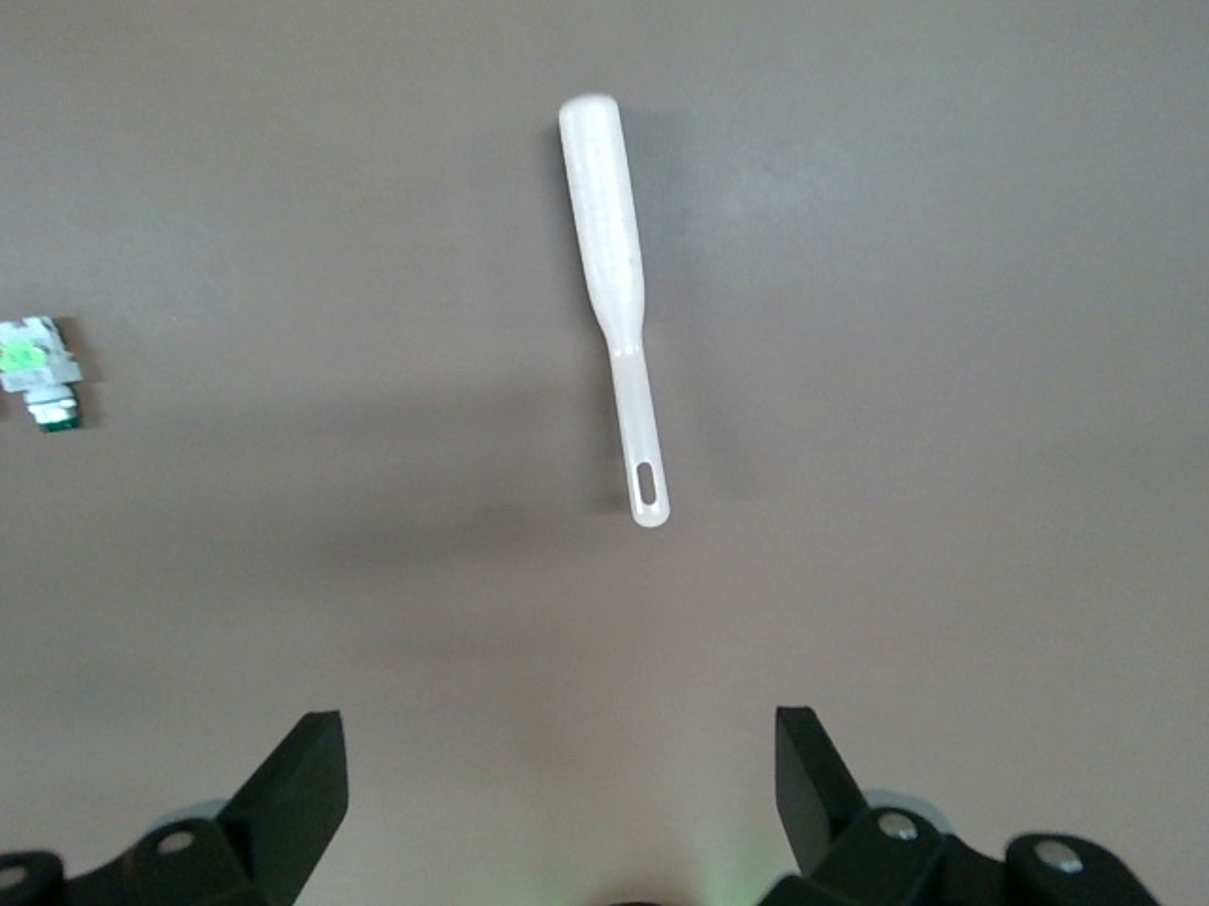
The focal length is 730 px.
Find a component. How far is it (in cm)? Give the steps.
Pixel: (40, 367)
Endpoints: (41, 318), (41, 429)
Apparent size = 429 − 318 = 111 px
True size ≈ 8.1 cm
Distance = focal length × true size ÷ apparent size = 730 × 8.1 ÷ 111 = 53.3 cm
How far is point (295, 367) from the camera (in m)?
0.54
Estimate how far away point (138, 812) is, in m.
0.64
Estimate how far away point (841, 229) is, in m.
0.51
